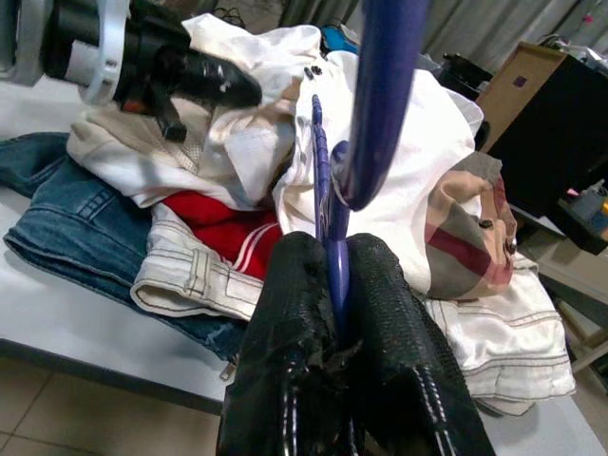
Which is nearest the camera out of point (288, 286) and point (71, 364)?
point (288, 286)
Is point (522, 47) more than 80 in from where the picture was taken? (yes/no)
no
What's the camera's distance to point (244, 249)?
10.8 in
I'd like the distance from the camera to point (261, 134).
11.2 in
Along the viewing direction, how far away is point (237, 97)?
10.5 in
Is point (13, 271) at less than 4 in from the camera? (yes/no)
no
